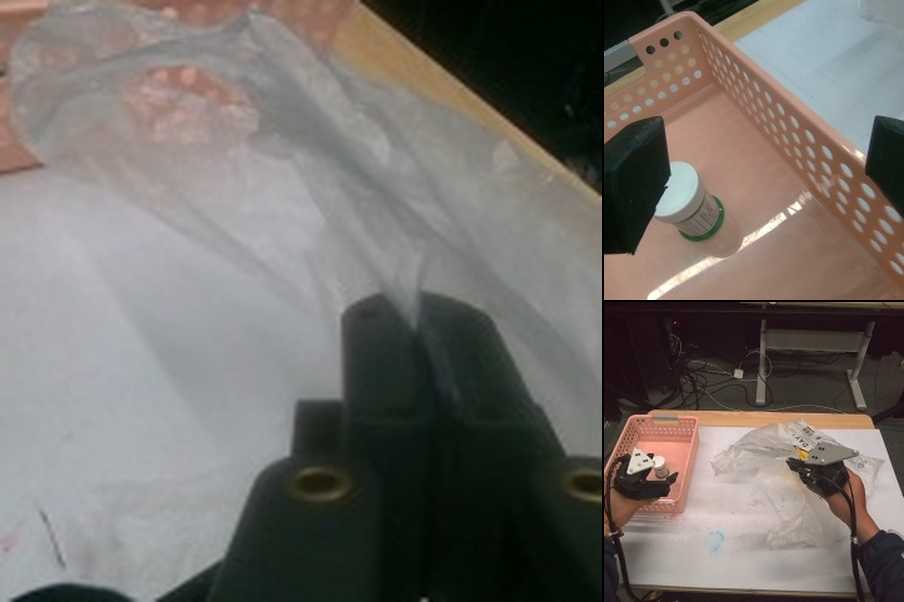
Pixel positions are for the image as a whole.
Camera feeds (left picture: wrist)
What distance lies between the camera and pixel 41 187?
1.200ft

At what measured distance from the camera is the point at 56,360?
299 millimetres

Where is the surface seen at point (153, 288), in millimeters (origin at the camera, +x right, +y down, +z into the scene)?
(-61, -5, 335)

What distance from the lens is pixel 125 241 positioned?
13.83 inches

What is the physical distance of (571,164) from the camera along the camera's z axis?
177.6 centimetres

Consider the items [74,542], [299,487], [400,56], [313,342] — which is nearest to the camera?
[299,487]

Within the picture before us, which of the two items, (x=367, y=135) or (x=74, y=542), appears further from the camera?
(x=74, y=542)

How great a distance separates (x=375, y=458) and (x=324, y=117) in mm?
97

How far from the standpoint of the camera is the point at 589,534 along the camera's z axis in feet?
0.206

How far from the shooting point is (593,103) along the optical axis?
5.740ft

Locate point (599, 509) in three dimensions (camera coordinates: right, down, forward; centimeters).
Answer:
(2.6, 1.8, 6.6)

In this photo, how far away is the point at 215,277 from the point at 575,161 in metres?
1.617

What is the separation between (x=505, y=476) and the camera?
7.7 cm

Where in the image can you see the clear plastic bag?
(306, 135)

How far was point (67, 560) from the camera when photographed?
24.4 centimetres

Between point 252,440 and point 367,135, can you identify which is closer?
point 367,135

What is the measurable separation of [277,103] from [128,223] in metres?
0.209

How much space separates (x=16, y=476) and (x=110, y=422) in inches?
1.45
